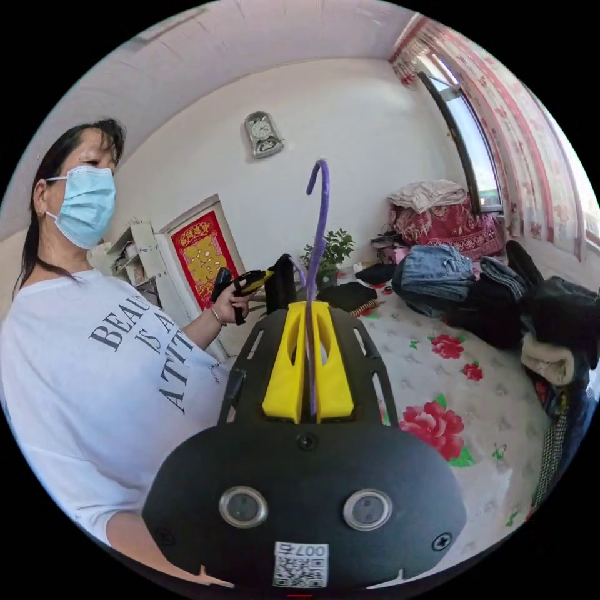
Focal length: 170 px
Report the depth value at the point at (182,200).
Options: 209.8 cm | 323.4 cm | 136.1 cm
136.1 cm
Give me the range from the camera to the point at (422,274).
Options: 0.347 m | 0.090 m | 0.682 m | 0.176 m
0.682 m
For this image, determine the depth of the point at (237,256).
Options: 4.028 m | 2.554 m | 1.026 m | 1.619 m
1.619 m
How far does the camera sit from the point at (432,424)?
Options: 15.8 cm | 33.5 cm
33.5 cm
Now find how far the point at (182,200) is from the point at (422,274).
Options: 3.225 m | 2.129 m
2.129 m
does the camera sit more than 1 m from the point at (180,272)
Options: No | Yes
Yes
